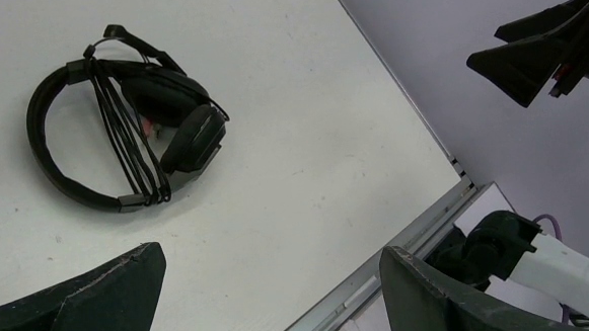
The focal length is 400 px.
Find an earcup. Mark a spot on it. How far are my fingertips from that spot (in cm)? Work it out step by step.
Where the fingertips would meet: pixel (270, 254), depth ~ 14.9 cm
Earcup: pixel (198, 137), depth ~ 40.8 cm
Forward = object depth - fingertip depth = 40.8 - 14.9 = 25.9 cm
Right of the fingertips ~ -8.3 cm
Down from the fingertips ~ -9.1 cm
Distance = sqrt(forward**2 + right**2 + down**2) = sqrt(25.9**2 + (-8.3)**2 + (-9.1)**2) = 28.7 cm
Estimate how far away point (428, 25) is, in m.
0.756
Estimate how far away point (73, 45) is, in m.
0.457
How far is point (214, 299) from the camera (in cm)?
42.8
